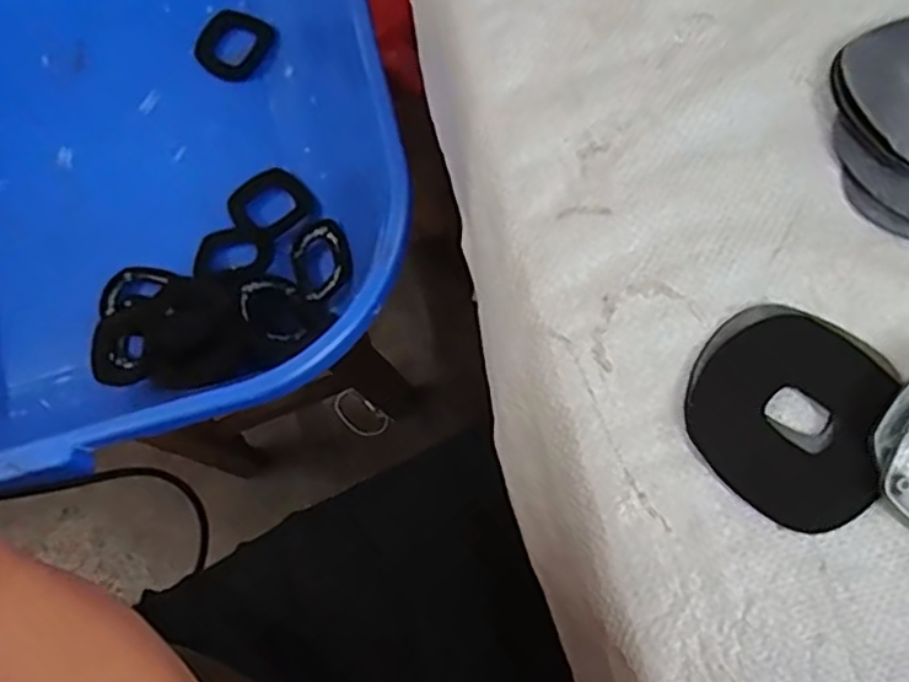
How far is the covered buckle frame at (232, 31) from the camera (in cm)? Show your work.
Edge pixels: (252, 14), (216, 78)
Physical size ≈ 6.4 cm
Apparent size = √((252 - 216)² + (78 - 14)²) = 73 px
Focal length ≈ 740 px
Depth = focal length · physical size / apparent size = 740 · 6.4 / 73 = 64.9 cm
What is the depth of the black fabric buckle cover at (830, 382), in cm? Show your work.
Edge pixels: (793, 308), (793, 532)
Physical size ≈ 8.9 cm
Apparent size = 532 - 308 = 224 px
Depth = focal length · physical size / apparent size = 740 · 8.9 / 224 = 29.4 cm
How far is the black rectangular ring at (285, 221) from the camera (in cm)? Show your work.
Edge pixels: (235, 229), (302, 182)
Physical size ≈ 6.6 cm
Apparent size = √((302 - 235)² + (229 - 182)²) = 82 px
Depth = focal length · physical size / apparent size = 740 · 6.6 / 82 = 59.6 cm
